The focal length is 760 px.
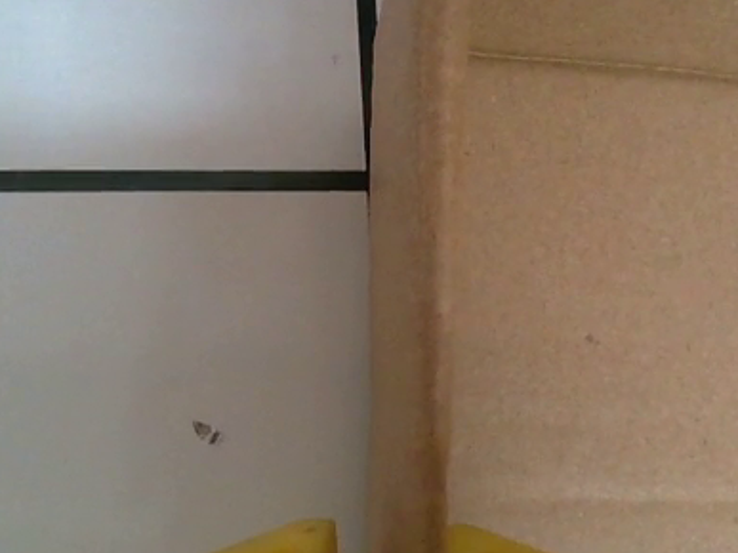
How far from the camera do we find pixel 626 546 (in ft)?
0.420

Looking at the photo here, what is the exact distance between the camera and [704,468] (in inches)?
5.23

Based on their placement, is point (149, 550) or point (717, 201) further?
point (717, 201)

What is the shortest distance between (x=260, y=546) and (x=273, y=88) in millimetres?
89

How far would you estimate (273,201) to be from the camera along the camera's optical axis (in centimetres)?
13.8

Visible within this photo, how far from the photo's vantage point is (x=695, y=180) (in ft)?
0.477

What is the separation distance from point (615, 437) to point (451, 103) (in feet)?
0.254

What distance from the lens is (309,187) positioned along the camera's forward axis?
0.139m

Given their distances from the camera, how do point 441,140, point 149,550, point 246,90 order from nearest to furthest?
point 441,140, point 149,550, point 246,90

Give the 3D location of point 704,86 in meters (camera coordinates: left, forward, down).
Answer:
(-0.068, 0.151, -0.038)

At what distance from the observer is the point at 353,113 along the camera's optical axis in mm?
144

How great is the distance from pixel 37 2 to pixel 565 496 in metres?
0.130

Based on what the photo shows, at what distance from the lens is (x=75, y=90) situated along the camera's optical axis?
0.137 metres

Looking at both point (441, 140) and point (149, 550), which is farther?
point (149, 550)

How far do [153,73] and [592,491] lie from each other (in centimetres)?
10.9

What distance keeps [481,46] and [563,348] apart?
57 mm

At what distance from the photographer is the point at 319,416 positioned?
13.0cm

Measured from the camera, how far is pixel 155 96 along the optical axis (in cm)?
13.9

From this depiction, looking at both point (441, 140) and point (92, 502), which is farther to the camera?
point (92, 502)

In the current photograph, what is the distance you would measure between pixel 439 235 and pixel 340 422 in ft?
0.205

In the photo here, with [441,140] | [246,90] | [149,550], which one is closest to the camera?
[441,140]

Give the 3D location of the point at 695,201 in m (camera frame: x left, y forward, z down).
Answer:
(-0.063, 0.144, -0.014)

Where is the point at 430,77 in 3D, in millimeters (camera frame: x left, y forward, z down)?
(-7, 81, -21)
